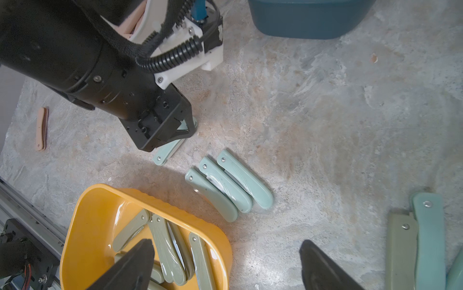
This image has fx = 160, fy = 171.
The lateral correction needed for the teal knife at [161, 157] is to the left.
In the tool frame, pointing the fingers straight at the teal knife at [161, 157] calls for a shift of 0.112 meters to the left and 0.046 meters down.
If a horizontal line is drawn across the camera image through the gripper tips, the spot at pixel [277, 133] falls above it.
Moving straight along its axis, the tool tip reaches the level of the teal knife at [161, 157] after 0.184 meters.
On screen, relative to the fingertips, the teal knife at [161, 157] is higher.
